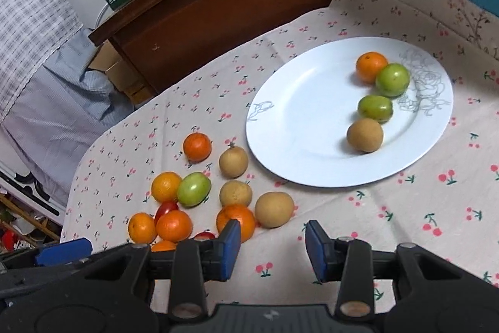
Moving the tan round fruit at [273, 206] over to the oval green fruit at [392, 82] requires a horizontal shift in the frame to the right.
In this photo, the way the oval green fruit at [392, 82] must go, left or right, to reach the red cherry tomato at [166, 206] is left.
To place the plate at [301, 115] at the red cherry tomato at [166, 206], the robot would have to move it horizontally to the left in the image.
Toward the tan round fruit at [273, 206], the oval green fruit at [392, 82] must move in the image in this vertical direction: down.
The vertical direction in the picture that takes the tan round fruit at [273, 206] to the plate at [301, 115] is up.
